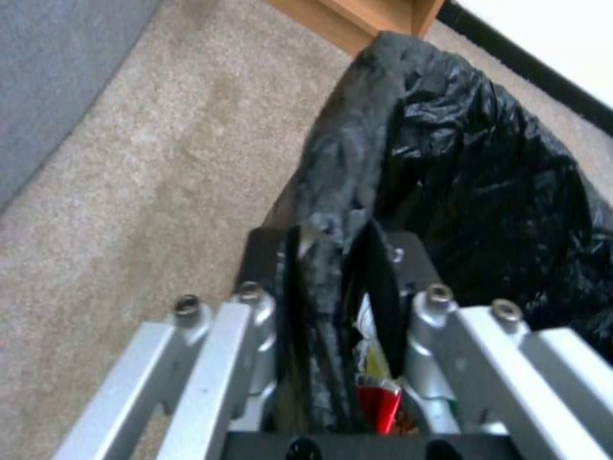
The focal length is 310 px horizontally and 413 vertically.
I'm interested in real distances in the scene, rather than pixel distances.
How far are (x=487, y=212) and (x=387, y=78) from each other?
123mm

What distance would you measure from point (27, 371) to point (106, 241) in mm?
113

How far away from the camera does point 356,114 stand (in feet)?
0.41

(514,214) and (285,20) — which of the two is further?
(285,20)

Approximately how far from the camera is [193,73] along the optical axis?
1.593 ft

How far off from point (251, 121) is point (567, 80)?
0.91 meters

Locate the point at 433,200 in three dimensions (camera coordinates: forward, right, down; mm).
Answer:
(203, 83, -13)

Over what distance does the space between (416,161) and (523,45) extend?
0.91 metres

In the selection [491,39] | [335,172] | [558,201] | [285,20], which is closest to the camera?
[335,172]

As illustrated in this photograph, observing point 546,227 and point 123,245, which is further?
point 123,245

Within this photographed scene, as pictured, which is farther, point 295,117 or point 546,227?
point 295,117

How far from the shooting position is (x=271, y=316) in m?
0.09

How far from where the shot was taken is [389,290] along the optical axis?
95 mm

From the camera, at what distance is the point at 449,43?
0.83 meters

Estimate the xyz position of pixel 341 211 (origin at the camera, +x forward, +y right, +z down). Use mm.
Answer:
(105, 12, -4)

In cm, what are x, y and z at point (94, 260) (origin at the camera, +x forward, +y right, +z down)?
(33.8, -23.1, 2.7)

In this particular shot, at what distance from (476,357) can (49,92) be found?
41.9 cm

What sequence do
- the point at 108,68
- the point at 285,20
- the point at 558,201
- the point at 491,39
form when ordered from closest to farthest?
the point at 558,201, the point at 108,68, the point at 285,20, the point at 491,39

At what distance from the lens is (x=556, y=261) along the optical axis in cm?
21.0

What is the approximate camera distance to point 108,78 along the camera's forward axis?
0.42 m

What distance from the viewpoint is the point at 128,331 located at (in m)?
0.32

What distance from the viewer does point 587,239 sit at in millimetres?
198

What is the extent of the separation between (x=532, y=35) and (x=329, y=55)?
599 millimetres
